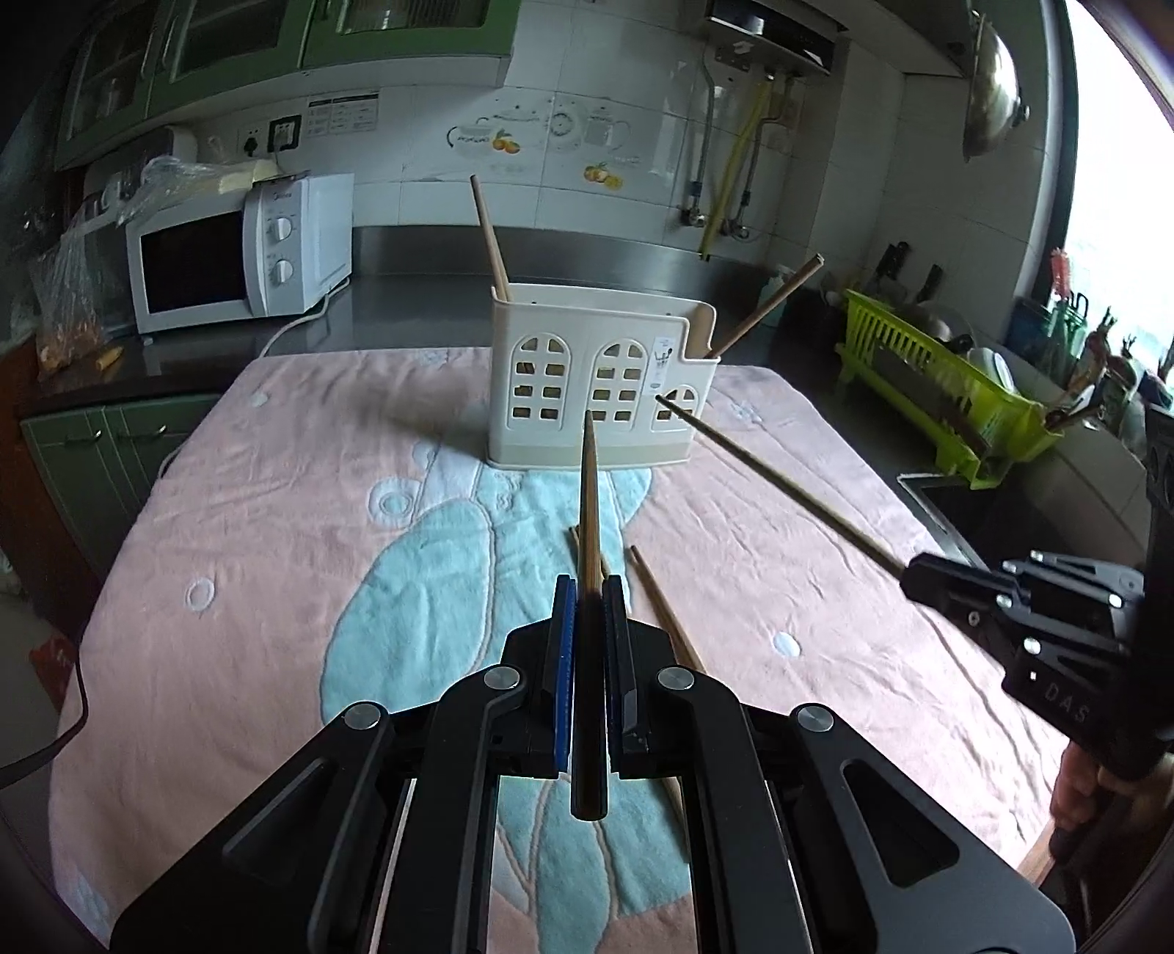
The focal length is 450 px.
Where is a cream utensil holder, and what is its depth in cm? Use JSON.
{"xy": [602, 382], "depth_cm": 35.2}
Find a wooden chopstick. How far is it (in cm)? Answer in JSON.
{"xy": [588, 514], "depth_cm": 15.4}
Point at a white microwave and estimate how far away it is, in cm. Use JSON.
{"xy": [235, 254], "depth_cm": 52.4}
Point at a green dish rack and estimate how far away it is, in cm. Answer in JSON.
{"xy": [947, 390], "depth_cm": 56.6}
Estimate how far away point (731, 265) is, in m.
1.119
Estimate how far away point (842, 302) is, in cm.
95.5
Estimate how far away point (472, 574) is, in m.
0.288
